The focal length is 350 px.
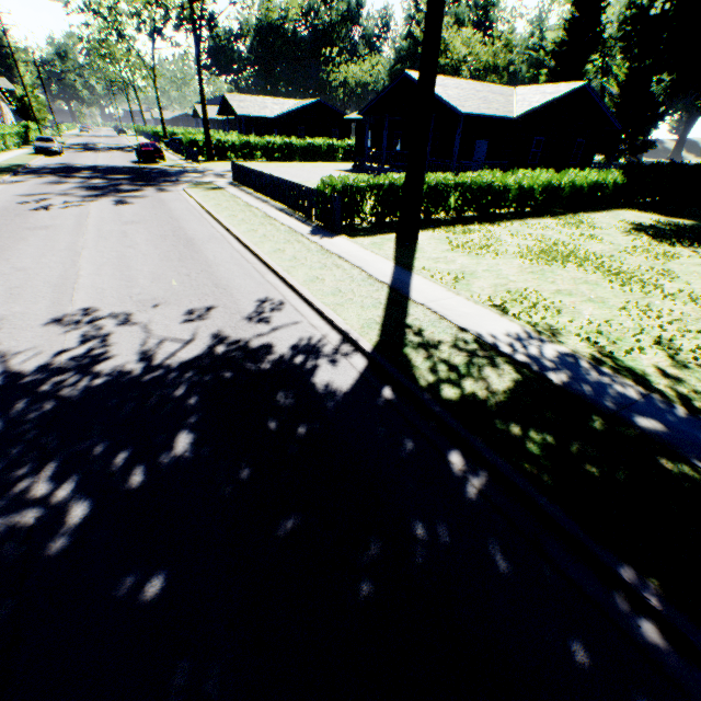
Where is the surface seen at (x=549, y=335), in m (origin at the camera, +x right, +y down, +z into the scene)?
(3.81, -0.28, 6.71)

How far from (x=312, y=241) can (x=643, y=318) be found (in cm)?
921

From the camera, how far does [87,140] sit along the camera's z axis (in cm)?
6234

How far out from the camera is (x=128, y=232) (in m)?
12.0

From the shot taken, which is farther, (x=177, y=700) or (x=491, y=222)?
(x=491, y=222)

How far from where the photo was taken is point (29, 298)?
288 inches

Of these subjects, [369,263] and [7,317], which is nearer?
[7,317]

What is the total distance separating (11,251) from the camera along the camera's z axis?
9773 mm

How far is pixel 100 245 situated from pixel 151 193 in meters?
10.4

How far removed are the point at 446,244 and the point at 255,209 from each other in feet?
28.8

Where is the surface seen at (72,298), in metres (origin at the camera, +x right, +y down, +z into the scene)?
(-5.88, -1.10, 7.42)

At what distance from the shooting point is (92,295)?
7602 millimetres

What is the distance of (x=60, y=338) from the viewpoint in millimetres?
6039

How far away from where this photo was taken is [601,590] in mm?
3020

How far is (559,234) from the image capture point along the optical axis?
14.6 m

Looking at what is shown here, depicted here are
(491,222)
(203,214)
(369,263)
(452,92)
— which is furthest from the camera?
(452,92)

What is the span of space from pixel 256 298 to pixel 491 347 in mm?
5020

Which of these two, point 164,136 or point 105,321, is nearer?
point 105,321

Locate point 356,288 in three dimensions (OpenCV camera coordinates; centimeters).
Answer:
(14, -147, 833)

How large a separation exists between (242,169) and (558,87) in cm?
2199

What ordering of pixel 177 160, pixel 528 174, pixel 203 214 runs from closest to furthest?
pixel 203 214
pixel 528 174
pixel 177 160

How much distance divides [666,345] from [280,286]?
816 cm

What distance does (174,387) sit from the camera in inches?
200
